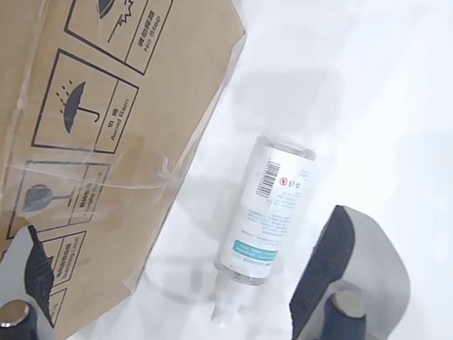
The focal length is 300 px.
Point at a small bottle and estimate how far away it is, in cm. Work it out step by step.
Pixel: (279, 169)
Endpoints: (230, 225), (282, 242)
Span in pixels = √((282 - 230)² + (242 - 225)²) = 55 px
Real span ≈ 3.5 cm
Distance from the camera = focal length · real span / span in pixels = 300 · 3.5 / 55 = 19.1 cm
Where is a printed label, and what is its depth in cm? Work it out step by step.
Pixel: (86, 107)
Endpoints: (72, 149), (98, 67)
Span in pixels = √((98 - 72)² + (149 - 67)²) = 86 px
Real span ≈ 3.4 cm
Distance from the camera = focal length · real span / span in pixels = 300 · 3.4 / 86 = 11.9 cm
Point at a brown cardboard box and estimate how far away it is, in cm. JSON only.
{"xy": [39, 34], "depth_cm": 8.6}
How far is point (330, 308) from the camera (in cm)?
7.6
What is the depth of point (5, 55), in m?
0.080
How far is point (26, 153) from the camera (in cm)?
10.4
